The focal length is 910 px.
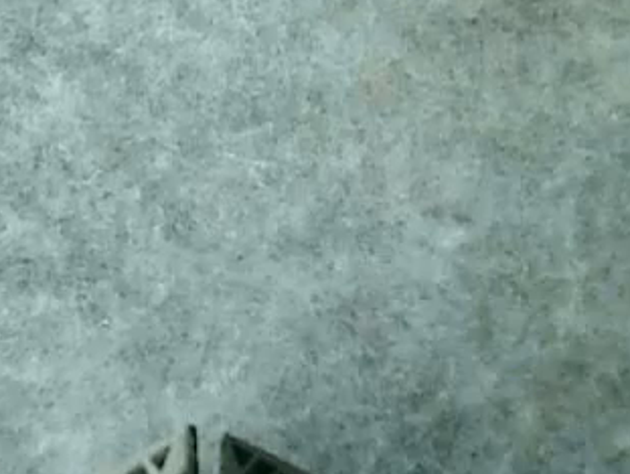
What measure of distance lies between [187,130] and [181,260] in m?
0.02

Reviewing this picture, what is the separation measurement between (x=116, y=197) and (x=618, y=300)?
0.09 meters

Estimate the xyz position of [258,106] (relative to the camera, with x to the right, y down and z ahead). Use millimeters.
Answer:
(-10, -23, 162)

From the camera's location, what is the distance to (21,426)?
0.497ft

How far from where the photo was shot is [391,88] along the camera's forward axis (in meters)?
0.16

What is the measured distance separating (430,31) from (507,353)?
0.189ft

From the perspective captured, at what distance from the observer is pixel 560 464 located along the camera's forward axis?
0.14 meters

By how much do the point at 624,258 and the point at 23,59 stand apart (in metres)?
0.11

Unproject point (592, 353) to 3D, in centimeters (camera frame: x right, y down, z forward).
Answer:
(4.4, 1.9, 14.5)

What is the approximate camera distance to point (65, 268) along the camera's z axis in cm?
15.8

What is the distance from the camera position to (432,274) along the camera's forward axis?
151 millimetres

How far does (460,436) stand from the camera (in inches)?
5.67

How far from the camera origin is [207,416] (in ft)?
0.49

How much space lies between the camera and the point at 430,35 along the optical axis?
0.532 ft

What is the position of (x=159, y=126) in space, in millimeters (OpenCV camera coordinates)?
(-28, -19, 163)

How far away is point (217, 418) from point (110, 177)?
47mm

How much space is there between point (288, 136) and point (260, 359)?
0.04m

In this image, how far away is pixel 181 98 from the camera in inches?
6.45
